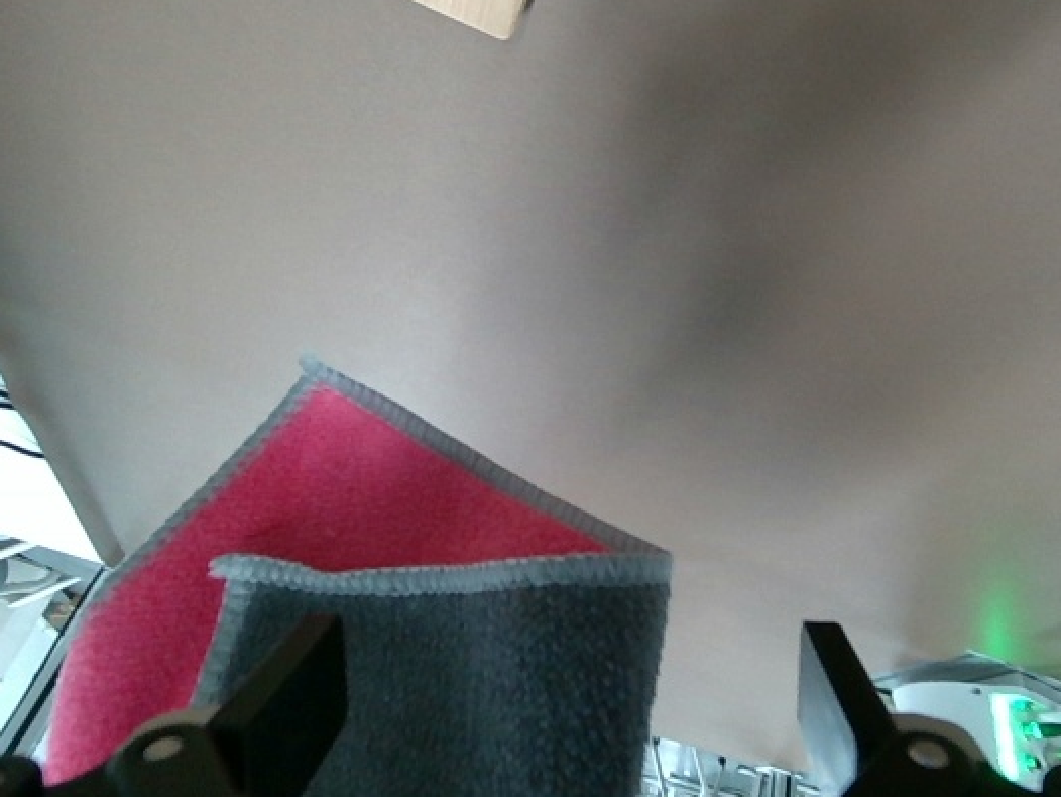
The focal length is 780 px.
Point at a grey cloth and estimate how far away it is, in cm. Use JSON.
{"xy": [501, 680], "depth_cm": 15.2}
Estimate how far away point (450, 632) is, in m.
0.16
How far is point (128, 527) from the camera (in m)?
0.96
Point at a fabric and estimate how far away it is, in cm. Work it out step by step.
Position in the image: (479, 590)
Endpoints: (128, 561), (656, 664)
Size in the image = √((656 - 128)² + (664 - 561)²) = 538 px
Actual size ≈ 12.0 cm
Distance from the camera = focal length × actual size / size in the image = 780 × 12.0 / 538 = 17.4 cm
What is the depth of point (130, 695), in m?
0.16
